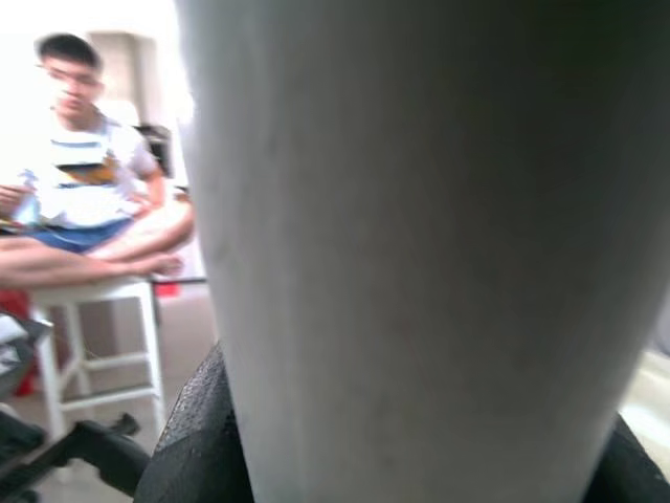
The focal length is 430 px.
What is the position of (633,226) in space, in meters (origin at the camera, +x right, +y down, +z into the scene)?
(0.032, -0.002, 0.045)

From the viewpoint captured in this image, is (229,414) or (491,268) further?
(229,414)

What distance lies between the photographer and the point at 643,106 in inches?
1.59

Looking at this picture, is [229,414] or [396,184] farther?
[229,414]

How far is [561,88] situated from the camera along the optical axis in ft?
0.128

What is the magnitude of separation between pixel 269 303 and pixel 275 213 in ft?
0.039

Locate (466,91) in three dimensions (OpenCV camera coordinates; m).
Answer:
(0.012, -0.015, 0.039)

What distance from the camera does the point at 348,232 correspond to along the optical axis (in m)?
0.045

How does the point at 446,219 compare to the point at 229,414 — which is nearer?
the point at 446,219

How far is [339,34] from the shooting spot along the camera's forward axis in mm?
39

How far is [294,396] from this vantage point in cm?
5.6

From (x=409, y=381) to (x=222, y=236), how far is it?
0.098 ft

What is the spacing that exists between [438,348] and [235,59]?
39 mm

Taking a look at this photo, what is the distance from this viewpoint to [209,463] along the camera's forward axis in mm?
60

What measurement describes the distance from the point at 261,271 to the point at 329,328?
11 mm

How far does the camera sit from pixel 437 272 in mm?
45

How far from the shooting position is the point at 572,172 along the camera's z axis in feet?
0.136

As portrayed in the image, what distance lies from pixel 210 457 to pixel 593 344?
5.3cm

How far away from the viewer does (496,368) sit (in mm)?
50

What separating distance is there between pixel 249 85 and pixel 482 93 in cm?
2.3

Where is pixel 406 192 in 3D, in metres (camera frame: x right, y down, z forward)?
(0.007, -0.006, 0.043)
